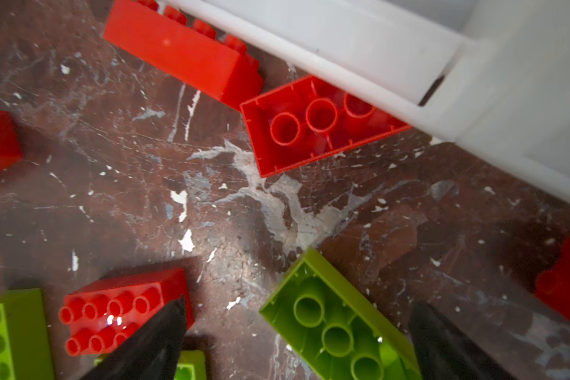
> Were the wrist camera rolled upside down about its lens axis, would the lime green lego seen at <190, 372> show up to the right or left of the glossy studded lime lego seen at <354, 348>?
right
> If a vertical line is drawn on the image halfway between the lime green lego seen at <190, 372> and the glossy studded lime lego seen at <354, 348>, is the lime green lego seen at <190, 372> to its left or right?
left
